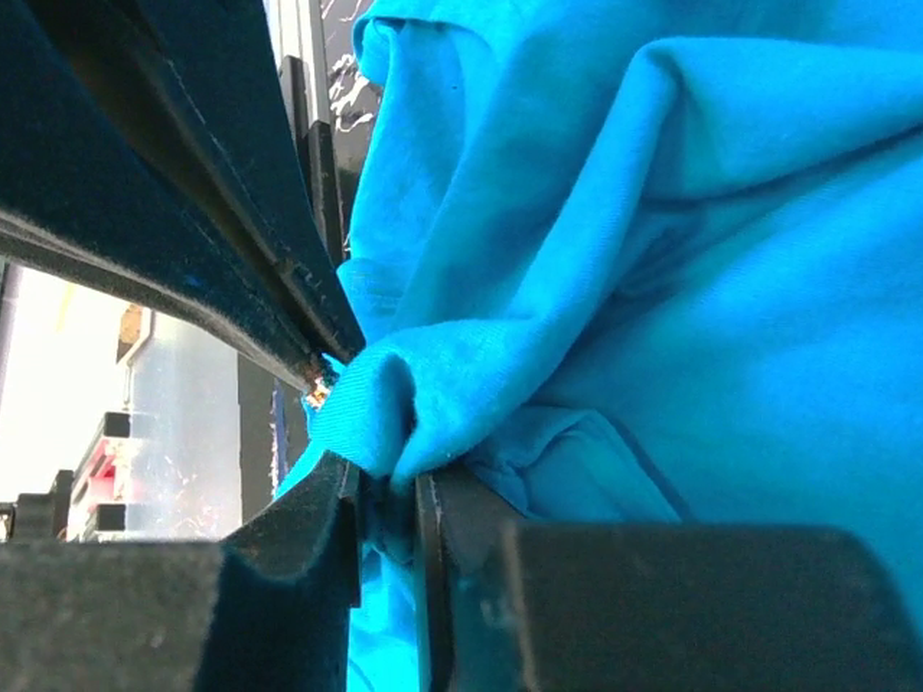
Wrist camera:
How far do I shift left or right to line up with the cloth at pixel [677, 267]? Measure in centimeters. 6.2 centimetres right, roughly.
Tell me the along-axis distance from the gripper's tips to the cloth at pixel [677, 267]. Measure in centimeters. The cloth at pixel [677, 267] is 0.9 centimetres ahead.
